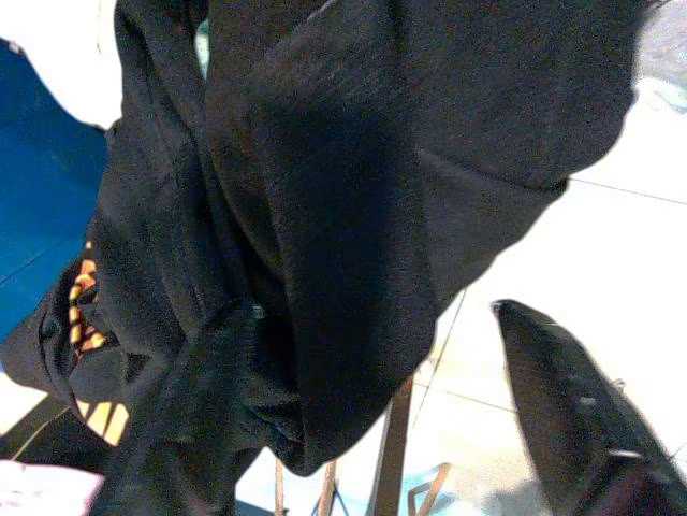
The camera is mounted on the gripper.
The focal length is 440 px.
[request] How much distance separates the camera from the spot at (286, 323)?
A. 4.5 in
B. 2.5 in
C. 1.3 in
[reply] A. 4.5 in
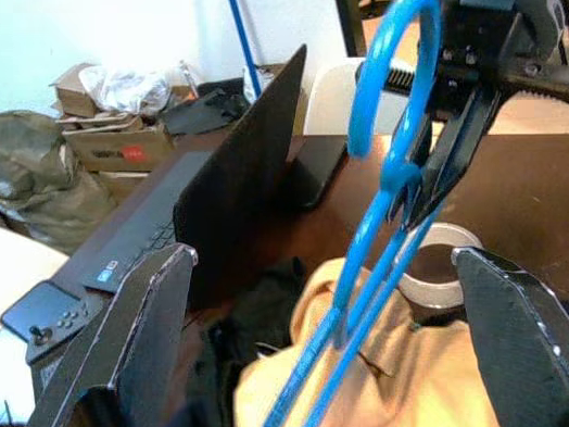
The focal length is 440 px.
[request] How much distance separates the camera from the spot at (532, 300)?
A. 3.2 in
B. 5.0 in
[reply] A. 3.2 in
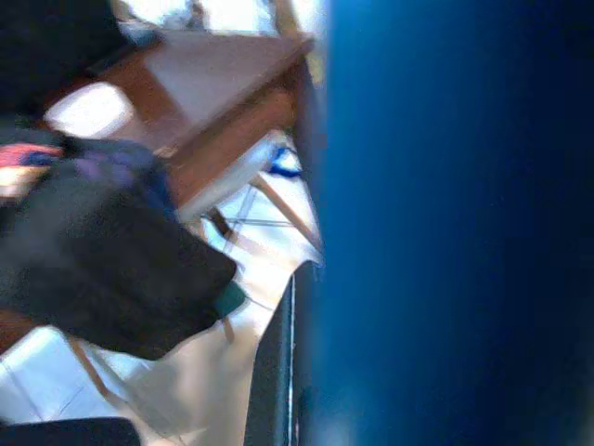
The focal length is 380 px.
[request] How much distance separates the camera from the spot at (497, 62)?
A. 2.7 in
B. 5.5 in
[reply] A. 2.7 in
